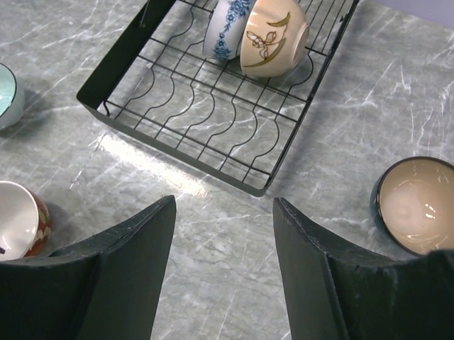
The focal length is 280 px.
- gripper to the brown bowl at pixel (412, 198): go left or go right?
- Right.
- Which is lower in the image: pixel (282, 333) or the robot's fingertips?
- Pixel (282, 333).
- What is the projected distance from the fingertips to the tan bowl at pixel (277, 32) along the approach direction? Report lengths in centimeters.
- 27.0 cm.
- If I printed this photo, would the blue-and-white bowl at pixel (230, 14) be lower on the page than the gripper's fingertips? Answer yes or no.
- No.
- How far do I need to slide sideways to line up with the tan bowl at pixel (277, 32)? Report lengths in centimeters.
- 5.9 cm to the right.
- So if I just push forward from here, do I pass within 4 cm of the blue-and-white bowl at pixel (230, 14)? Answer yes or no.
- Yes.
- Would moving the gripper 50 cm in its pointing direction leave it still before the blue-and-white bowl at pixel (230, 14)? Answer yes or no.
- No.
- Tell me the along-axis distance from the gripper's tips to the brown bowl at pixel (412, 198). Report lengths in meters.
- 0.136 m.
